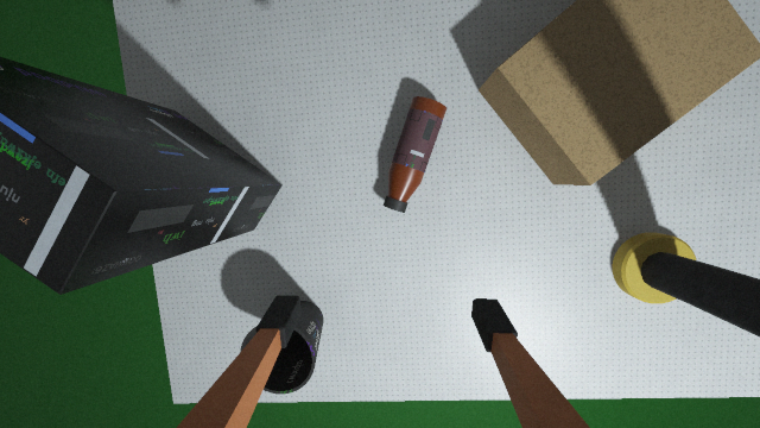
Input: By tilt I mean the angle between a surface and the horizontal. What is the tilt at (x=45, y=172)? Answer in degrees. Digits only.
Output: 0
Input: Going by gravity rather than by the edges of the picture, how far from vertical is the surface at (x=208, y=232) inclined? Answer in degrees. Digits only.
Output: 0
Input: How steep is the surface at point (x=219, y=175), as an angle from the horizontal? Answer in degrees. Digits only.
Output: 90
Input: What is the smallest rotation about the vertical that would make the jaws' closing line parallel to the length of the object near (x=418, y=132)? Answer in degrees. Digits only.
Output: 72
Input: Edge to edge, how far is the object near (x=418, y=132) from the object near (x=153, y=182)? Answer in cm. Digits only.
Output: 14.4
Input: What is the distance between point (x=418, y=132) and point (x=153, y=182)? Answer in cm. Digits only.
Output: 26.2
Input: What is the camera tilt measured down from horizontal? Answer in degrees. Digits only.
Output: 82
